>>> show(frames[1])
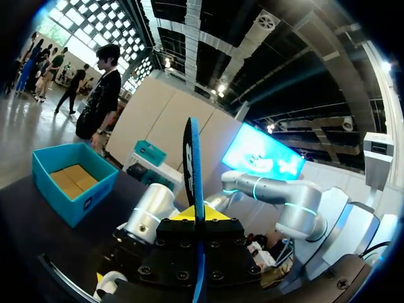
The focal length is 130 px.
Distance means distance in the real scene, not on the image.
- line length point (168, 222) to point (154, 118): 2.29 metres
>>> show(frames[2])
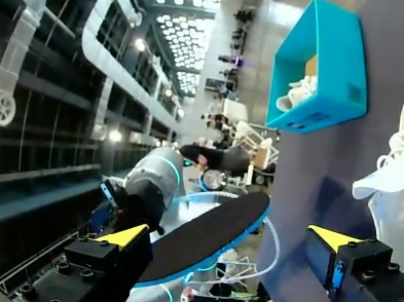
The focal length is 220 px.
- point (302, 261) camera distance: 0.53 metres
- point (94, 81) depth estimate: 5.25 metres
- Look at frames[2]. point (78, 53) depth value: 4.30 metres
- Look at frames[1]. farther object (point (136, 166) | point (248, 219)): point (248, 219)
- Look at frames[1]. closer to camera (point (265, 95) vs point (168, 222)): point (168, 222)
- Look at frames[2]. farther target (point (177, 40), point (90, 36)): point (177, 40)
